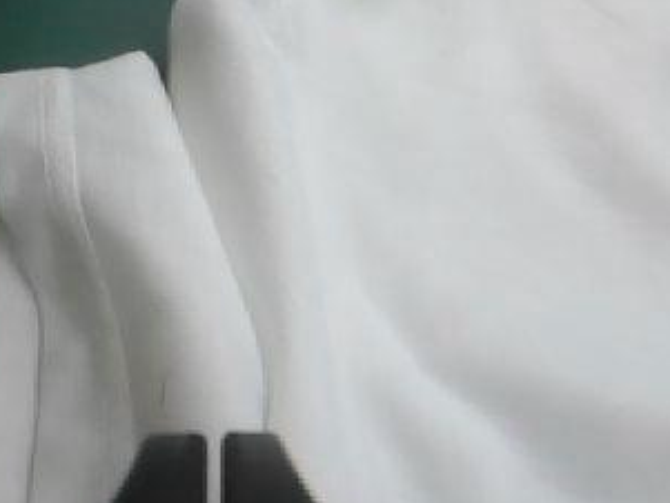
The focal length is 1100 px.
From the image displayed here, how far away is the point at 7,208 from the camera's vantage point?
23.2 centimetres

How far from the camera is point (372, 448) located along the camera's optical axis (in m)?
0.244

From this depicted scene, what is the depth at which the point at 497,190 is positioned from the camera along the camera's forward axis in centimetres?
27.7

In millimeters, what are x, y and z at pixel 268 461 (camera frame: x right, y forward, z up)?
(-7, 108, -21)

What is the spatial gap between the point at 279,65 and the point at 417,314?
0.067 meters

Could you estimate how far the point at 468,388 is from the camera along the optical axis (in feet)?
0.854

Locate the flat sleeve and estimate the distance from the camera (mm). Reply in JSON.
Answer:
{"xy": [76, 234], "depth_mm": 234}

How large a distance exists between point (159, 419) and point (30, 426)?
0.090 feet

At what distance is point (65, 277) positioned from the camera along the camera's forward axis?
0.233 meters

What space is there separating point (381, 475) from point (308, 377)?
28mm

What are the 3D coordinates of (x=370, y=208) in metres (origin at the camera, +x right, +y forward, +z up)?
(0.008, 0.262, 0.010)

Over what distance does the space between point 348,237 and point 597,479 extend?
0.081 m

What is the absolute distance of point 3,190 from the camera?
232mm

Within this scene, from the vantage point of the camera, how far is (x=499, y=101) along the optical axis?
0.285 meters

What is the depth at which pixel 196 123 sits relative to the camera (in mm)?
251
